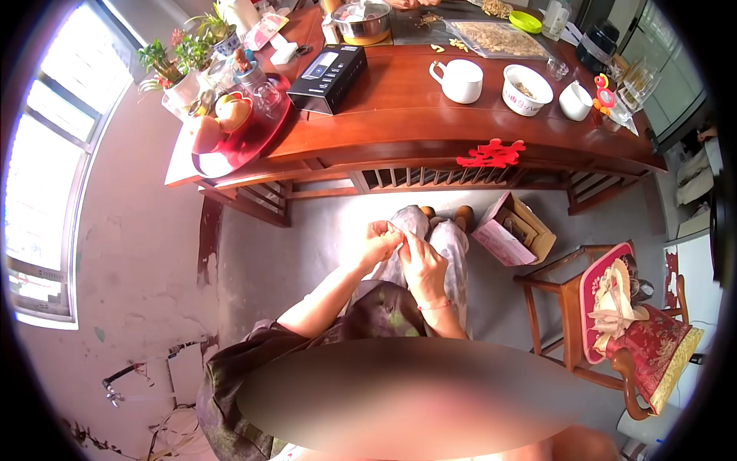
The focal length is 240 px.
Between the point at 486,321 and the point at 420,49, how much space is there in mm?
1108

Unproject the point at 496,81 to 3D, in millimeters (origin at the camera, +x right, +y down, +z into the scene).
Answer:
(292, -335, 407)

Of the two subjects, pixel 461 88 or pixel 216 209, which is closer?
pixel 461 88

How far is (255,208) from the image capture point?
875 mm

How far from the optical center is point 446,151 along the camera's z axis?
0.71 m

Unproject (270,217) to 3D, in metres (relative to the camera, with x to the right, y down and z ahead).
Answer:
(-0.448, -0.047, 1.005)

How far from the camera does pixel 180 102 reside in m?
0.46

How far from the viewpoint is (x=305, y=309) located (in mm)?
384

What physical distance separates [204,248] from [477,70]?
1422mm

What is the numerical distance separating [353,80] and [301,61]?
220 mm

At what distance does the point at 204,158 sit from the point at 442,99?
66.8cm

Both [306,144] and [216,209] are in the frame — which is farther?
[216,209]

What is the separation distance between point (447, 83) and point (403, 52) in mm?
187

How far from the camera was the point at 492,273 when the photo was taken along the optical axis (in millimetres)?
991

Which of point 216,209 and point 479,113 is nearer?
point 479,113

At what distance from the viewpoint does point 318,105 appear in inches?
17.00

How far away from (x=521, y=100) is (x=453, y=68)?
15.3 centimetres

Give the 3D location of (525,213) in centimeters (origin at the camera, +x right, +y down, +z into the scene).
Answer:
(65.9, -6.1, 84.1)

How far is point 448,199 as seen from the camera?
1085 millimetres

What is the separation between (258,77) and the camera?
0.46 metres

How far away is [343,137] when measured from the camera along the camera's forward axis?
42.9 centimetres
